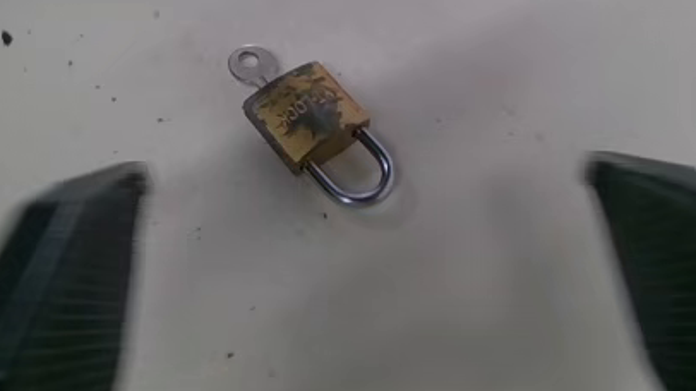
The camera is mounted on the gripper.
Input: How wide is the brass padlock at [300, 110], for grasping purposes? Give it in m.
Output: About 0.023 m
